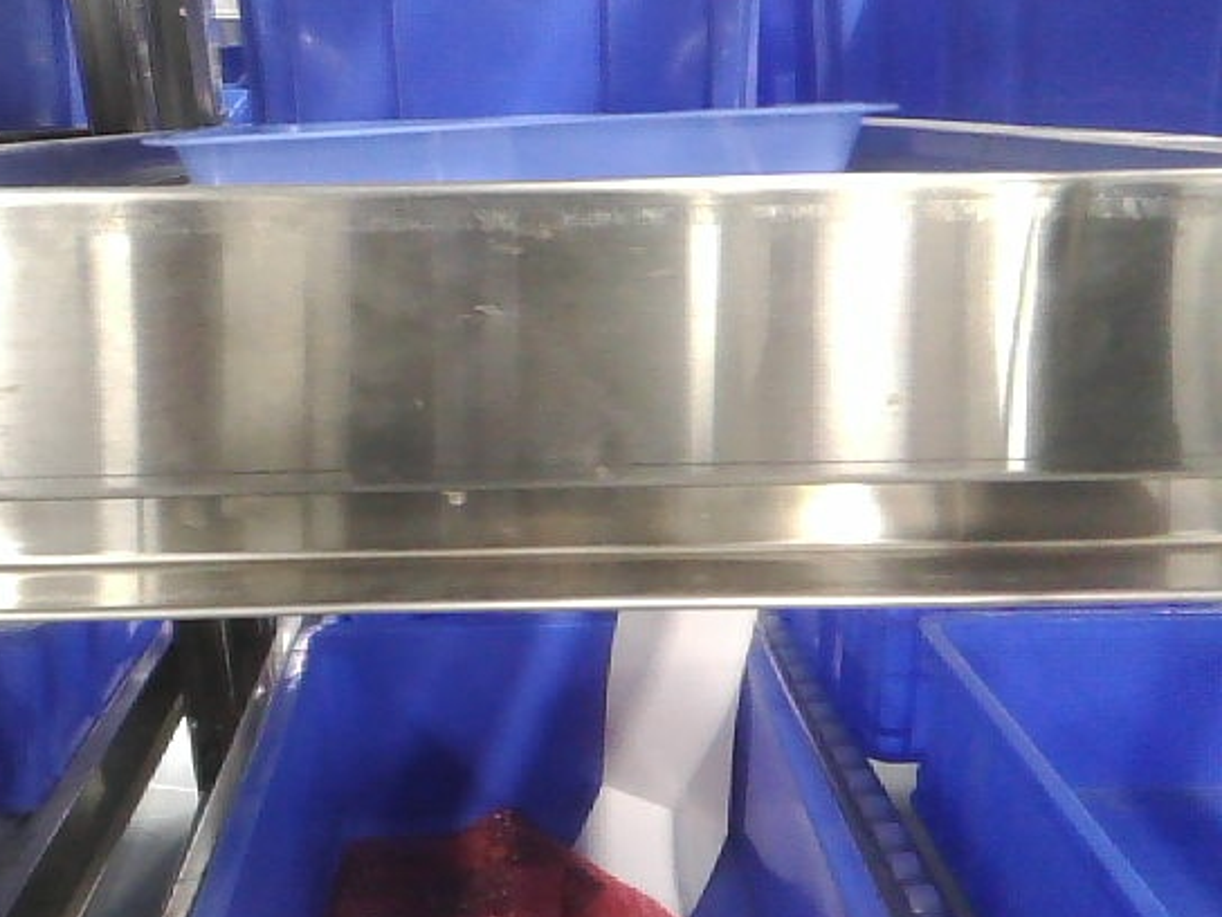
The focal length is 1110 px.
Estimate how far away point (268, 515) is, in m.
0.284
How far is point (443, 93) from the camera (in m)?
0.721
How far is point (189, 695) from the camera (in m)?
1.237
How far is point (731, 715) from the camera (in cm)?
80.9
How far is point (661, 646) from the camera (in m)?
0.835
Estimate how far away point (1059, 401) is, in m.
0.248
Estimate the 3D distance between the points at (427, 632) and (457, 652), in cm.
2.8
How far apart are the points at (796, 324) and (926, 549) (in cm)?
8.5
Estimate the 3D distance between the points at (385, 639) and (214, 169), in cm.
48.4
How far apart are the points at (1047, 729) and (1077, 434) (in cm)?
76.2
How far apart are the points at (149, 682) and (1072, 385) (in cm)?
102.2
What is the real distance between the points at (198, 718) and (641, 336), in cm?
111.9
